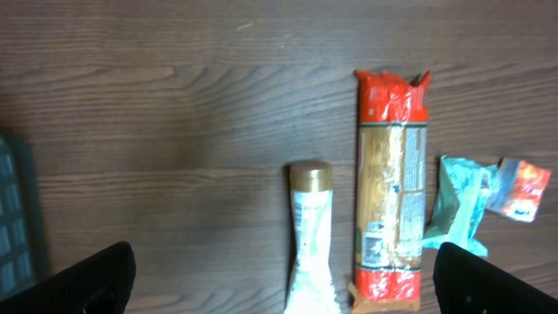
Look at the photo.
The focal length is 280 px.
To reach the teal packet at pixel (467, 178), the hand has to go right.
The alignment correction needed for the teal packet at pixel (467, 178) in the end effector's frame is 0.237 m to the right and 0.108 m down.
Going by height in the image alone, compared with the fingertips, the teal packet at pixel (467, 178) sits higher.
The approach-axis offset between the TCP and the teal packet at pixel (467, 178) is 0.240 m.
